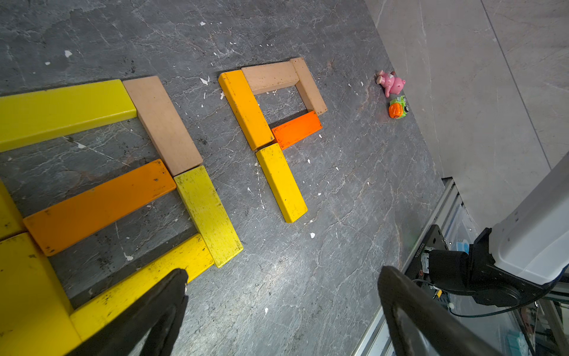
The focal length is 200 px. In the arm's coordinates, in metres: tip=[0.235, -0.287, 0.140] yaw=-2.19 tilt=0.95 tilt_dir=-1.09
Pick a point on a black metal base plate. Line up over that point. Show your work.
Black metal base plate: at (421, 251)
Spot straight below the gripper: (220, 265)
Offset right in the image ≈ 0.392 m
Offset up in the image ≈ 0.004 m
Image right, in the arm's axes = (cos(yaw), sin(yaw)) = (cos(-2.19), sin(-2.19)) = (-0.580, -0.814)
Image up, in the arm's axes = (-sin(yaw), cos(yaw)) = (0.814, -0.580)
Move = offset right * image right + offset up * image up = 0.392 * (-0.580, -0.814) + 0.004 * (0.814, -0.580) = (-0.224, -0.321) m
Goal = tip + move = (0.235, -0.287) + (-0.224, -0.321) = (0.011, -0.608) m
Distance to move = sqrt((-0.224)^2 + (-0.321)^2) = 0.391 m
Lined up before the move (within 0.02 m)? 0.391 >= 0.02, so no
